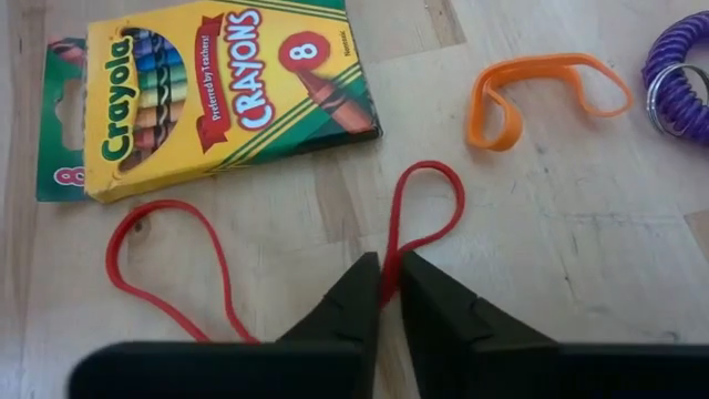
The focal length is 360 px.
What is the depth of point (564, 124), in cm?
12.4
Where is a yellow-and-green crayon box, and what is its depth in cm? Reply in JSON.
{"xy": [211, 90], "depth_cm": 12.2}
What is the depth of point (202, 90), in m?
0.12
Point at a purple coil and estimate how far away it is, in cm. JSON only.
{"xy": [678, 82], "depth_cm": 11.8}
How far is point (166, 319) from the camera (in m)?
0.11
